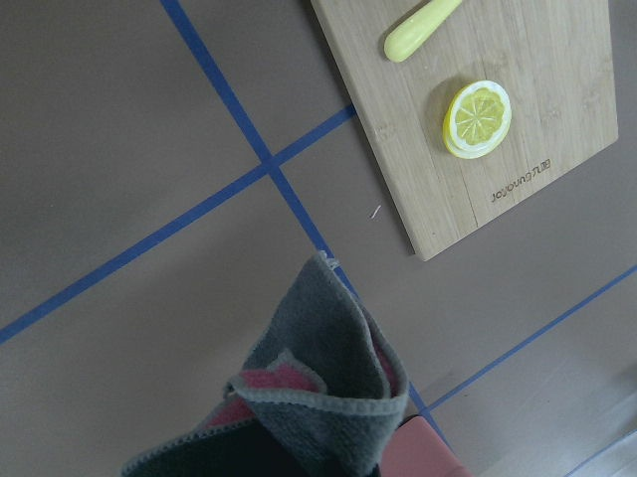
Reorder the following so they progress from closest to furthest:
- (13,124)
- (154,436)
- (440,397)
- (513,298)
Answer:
(13,124) < (154,436) < (513,298) < (440,397)

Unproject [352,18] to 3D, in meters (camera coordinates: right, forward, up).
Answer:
(0.024, 0.330, 0.159)

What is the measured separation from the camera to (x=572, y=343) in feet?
2.08

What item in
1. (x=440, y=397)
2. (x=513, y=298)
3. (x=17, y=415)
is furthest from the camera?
(x=440, y=397)

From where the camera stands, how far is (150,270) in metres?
0.38

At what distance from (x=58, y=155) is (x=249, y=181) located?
0.14m

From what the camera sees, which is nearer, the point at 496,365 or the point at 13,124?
the point at 13,124

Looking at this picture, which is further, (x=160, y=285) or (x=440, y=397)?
(x=440, y=397)

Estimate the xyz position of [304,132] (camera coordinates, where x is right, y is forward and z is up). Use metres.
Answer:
(-0.012, 0.370, 0.087)

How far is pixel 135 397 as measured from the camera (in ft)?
1.40

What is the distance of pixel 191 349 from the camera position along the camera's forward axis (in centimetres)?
42.4

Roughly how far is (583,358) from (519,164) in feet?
1.23

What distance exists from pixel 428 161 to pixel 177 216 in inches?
8.56

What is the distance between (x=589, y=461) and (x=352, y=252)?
27.72 inches

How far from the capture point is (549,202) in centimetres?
49.9

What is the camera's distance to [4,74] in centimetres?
28.6

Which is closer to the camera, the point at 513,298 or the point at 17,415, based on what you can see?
the point at 17,415

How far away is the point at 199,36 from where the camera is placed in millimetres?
315

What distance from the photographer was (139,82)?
31.5 cm

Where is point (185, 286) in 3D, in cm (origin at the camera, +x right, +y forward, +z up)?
(-11.4, 39.4, -3.9)

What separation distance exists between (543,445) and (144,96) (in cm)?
76.4

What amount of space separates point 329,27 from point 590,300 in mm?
501

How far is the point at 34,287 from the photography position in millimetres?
350
